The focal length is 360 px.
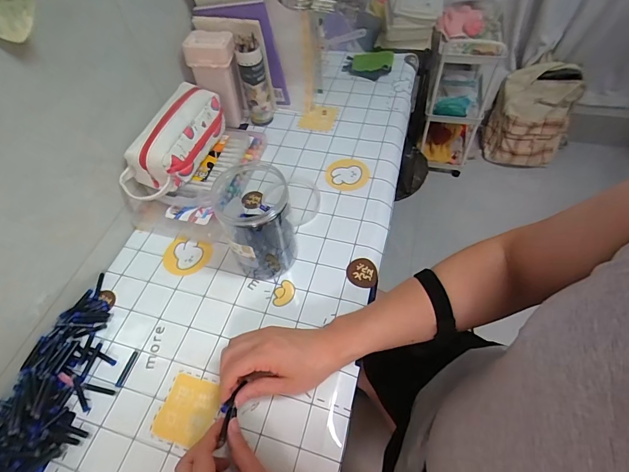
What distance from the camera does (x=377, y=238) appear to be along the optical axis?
23.52 inches

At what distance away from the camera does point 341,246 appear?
0.58 meters

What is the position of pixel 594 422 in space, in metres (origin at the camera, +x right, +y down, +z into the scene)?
(0.175, 0.117, 0.235)

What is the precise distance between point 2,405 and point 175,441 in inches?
9.02

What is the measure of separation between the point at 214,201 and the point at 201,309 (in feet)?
0.61

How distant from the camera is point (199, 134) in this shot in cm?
59.4

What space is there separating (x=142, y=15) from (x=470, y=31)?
1.35m

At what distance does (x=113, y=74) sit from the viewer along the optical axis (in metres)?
0.54

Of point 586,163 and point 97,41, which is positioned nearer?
point 97,41

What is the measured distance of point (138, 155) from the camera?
0.55 meters

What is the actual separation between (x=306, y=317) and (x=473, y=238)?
4.506 ft

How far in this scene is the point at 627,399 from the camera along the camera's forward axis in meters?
0.22

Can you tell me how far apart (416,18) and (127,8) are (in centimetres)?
106.7

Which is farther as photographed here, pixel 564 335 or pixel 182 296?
pixel 182 296

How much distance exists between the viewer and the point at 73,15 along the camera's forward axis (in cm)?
45.5

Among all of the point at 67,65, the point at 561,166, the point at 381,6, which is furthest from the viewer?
the point at 561,166

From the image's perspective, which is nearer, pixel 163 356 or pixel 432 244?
pixel 163 356

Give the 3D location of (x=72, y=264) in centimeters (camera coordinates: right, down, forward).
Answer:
(-35.8, 4.2, 52.2)

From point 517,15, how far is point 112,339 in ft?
7.17

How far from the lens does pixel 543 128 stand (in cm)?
162.2

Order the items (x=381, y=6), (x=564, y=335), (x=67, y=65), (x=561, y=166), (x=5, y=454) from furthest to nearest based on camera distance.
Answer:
(x=561, y=166), (x=381, y=6), (x=67, y=65), (x=5, y=454), (x=564, y=335)

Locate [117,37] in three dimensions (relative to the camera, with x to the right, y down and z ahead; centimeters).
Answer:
(-29.7, -29.8, 53.3)

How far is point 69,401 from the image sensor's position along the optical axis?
46.0 cm
